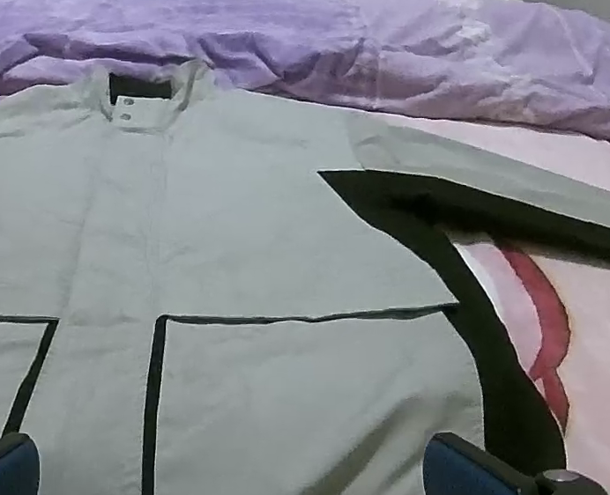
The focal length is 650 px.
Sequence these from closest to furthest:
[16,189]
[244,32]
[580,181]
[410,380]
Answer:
[410,380] → [16,189] → [580,181] → [244,32]

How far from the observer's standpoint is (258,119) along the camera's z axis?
719 millimetres

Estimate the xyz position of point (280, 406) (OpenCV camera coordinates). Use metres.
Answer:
(-0.013, 0.088, 0.357)

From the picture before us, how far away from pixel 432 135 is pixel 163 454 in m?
0.531

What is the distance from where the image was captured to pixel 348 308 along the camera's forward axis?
441mm

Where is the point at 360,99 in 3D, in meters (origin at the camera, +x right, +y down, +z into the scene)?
(0.075, -0.192, 0.843)

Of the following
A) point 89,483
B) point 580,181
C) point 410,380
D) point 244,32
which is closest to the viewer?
point 89,483

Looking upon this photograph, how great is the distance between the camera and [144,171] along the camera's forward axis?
596mm

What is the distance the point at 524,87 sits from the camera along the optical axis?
2.817 ft

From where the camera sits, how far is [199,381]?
368 mm

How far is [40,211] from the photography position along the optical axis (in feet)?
1.686

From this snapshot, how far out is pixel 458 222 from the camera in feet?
1.925

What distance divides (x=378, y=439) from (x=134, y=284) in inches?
8.00

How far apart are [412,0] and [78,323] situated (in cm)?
85.5

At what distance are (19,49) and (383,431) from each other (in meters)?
0.704

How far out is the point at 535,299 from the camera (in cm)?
50.5

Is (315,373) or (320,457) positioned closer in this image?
(320,457)

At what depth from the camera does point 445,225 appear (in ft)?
1.942

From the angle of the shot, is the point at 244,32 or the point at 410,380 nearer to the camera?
the point at 410,380

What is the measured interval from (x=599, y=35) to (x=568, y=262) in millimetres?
733

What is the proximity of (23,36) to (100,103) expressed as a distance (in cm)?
21.2

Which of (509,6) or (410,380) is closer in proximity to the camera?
(410,380)

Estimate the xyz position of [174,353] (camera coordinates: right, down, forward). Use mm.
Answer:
(-78, 64, 386)
